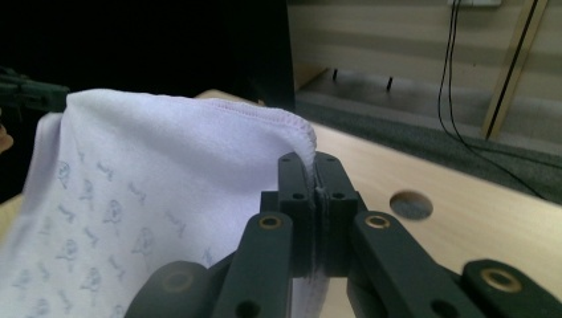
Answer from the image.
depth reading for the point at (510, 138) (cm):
130
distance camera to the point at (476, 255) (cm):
29
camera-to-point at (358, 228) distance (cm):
7
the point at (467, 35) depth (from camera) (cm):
114
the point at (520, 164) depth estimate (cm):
118
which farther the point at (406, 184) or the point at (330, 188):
point at (406, 184)
